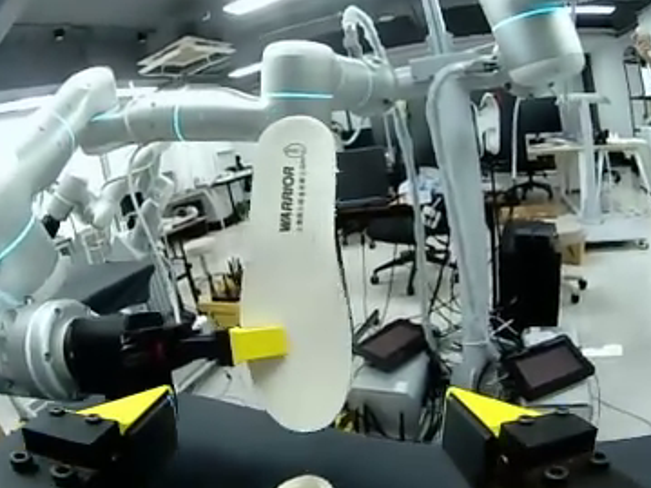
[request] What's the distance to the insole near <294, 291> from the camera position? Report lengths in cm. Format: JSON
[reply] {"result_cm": 28.6}
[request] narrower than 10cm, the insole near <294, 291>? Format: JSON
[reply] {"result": true}
